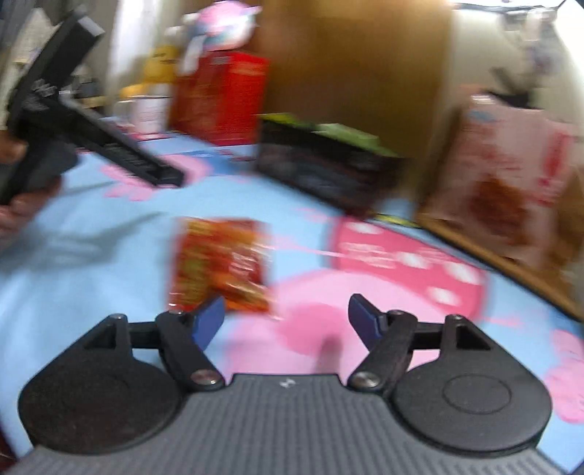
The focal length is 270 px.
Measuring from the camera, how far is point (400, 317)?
0.296ft

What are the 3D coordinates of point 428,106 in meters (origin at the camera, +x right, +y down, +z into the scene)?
(0.245, -0.224, 0.386)

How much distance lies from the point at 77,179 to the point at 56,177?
6.29 inches

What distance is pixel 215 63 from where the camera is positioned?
1.459ft

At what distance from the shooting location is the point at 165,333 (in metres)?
0.076

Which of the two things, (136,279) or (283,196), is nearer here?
(136,279)

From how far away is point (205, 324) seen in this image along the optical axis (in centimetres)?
10.1

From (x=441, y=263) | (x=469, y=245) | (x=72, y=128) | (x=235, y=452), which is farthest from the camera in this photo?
(x=469, y=245)

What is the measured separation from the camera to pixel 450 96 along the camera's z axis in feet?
1.196

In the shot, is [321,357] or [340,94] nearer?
[321,357]

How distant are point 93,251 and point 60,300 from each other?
0.057 m

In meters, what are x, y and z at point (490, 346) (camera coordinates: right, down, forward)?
(0.062, 0.033, 0.060)

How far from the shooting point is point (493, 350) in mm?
57

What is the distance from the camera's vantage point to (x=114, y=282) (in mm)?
160

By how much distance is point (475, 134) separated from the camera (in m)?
0.322

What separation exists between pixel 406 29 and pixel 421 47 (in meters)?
0.046

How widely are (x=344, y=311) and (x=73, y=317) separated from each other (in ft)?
0.592

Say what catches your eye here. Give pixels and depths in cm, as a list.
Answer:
- red snack packet [219, 263]: 15.7 cm
- bedsheet [91, 263]: 16.8 cm
- black box [328, 171]: 33.1 cm
